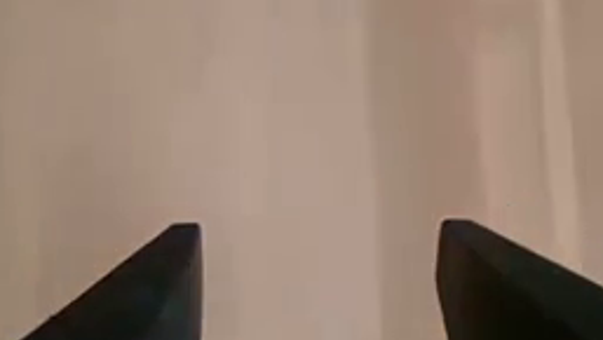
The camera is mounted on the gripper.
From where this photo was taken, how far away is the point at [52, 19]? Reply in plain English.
About 31 centimetres.
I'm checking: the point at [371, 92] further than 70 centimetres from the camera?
No.
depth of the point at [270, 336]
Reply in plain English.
Depth: 32 centimetres.
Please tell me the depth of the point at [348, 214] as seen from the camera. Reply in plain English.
Close to 33 centimetres.
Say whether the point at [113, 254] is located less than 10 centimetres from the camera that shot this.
No.
